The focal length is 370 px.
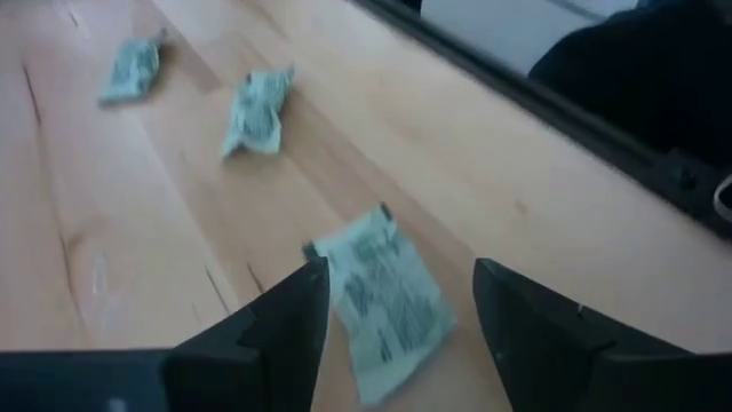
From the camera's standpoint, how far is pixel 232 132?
0.158 metres

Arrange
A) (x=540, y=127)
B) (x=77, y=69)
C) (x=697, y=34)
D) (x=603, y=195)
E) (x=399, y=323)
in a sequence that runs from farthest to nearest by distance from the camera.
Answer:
(x=697, y=34) > (x=77, y=69) > (x=540, y=127) > (x=603, y=195) > (x=399, y=323)

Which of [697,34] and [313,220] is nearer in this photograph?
[313,220]

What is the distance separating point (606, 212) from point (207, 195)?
0.149 m

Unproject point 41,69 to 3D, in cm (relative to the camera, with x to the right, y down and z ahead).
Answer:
(-18.2, -7.8, 20.4)

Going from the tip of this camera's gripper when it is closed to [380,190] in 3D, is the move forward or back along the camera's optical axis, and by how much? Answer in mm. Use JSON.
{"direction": "forward", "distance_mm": 33}

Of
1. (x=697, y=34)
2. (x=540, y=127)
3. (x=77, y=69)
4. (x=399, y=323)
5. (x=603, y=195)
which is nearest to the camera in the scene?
(x=399, y=323)

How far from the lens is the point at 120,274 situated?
128 mm

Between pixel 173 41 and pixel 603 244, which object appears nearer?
pixel 603 244

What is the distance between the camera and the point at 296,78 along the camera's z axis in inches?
7.32

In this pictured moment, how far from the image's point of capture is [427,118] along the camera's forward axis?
164 mm

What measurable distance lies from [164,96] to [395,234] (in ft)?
0.461

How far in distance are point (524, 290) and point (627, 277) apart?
0.058m

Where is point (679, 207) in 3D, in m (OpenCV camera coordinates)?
(0.109, -0.001, 0.129)

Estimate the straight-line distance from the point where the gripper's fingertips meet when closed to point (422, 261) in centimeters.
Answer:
1.6

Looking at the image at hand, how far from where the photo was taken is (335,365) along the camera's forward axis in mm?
107

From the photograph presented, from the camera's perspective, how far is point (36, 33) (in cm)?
22.6

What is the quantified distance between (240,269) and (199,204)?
3.6 cm

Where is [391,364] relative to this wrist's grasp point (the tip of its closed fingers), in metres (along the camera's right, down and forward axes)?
(-0.004, 0.025, -0.004)

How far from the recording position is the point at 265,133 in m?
0.156

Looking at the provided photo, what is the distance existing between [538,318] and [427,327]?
44 millimetres

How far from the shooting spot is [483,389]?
0.331ft

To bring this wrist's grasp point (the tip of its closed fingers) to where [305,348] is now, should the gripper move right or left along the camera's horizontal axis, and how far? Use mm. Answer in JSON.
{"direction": "left", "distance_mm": 24}

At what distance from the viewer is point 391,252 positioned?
0.123 meters

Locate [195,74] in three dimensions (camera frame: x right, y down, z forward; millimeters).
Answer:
(-91, -70, 193)

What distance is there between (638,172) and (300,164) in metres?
0.131
